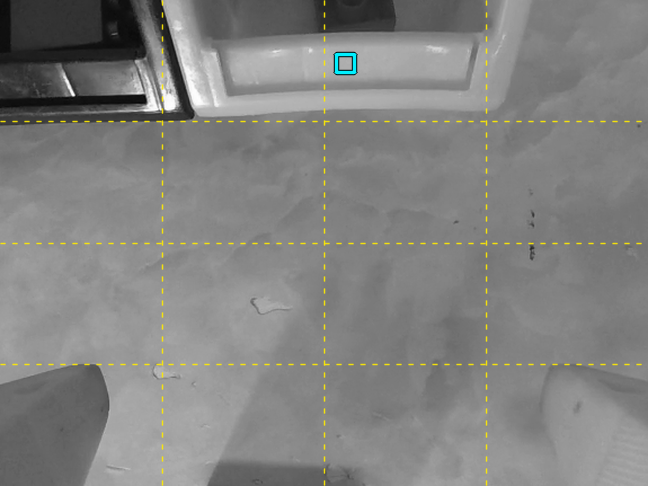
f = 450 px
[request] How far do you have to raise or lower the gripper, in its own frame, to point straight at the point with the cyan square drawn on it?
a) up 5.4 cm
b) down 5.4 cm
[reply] a
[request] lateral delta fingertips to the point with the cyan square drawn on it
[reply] Right 0.8 cm
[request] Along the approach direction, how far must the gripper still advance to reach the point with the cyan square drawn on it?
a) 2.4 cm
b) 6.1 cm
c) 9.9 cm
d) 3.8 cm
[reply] c
